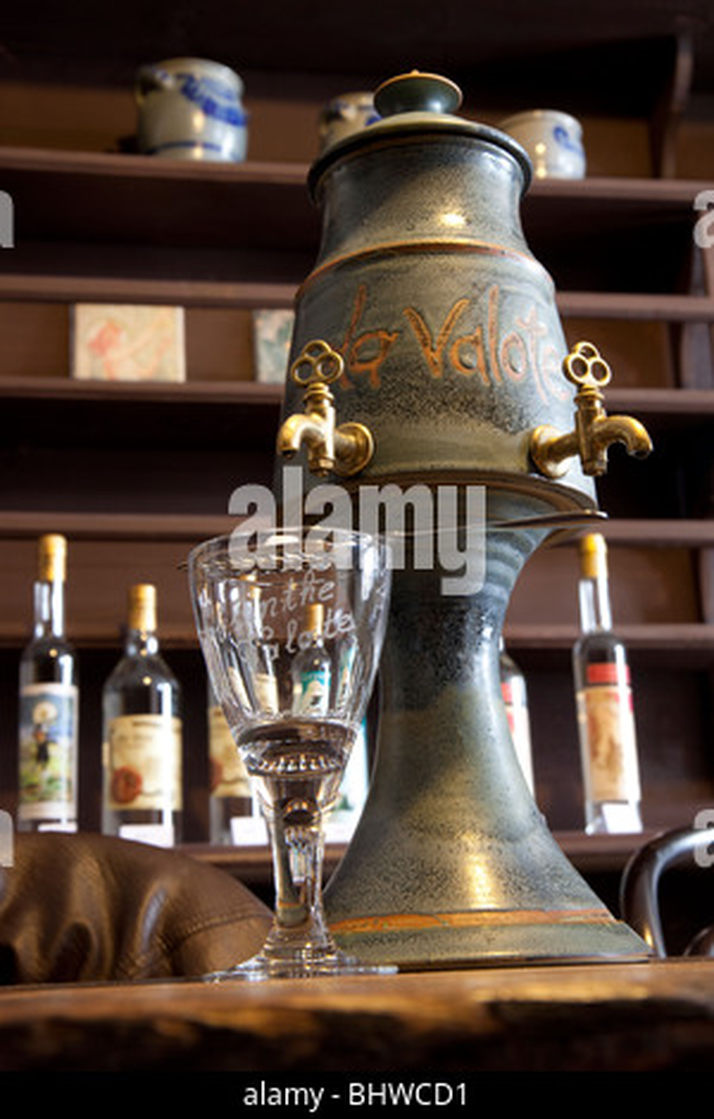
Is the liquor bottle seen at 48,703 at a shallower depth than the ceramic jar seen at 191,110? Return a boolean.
True
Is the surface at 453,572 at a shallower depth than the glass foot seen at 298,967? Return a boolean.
False
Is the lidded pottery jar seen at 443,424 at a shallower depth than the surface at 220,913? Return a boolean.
True
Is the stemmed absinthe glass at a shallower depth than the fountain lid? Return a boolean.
True
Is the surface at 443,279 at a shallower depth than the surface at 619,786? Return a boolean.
True
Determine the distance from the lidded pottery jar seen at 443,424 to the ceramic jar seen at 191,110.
1322 millimeters.
